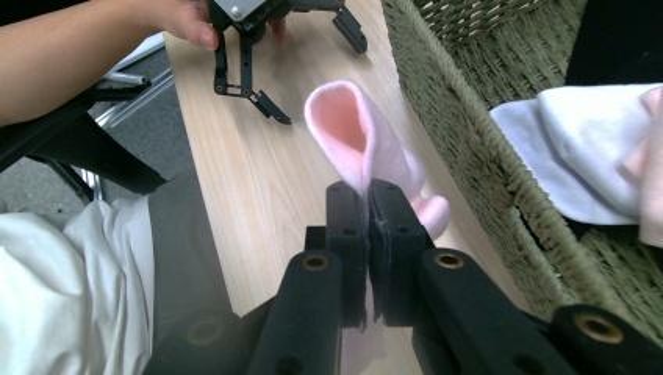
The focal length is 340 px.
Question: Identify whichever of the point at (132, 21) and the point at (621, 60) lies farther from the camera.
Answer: the point at (132, 21)

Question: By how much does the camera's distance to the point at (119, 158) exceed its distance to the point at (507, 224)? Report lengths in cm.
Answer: 35.8 cm

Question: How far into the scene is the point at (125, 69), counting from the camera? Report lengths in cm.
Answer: 150.8 cm

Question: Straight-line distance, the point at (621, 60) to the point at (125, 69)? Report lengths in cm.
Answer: 175.3 cm

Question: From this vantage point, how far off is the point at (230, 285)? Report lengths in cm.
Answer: 29.8 cm

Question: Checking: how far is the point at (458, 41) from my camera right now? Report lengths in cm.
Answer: 27.1 cm

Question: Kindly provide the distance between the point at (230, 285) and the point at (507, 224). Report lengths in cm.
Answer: 22.7 cm

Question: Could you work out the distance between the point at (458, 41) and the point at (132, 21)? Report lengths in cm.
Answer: 29.6 cm

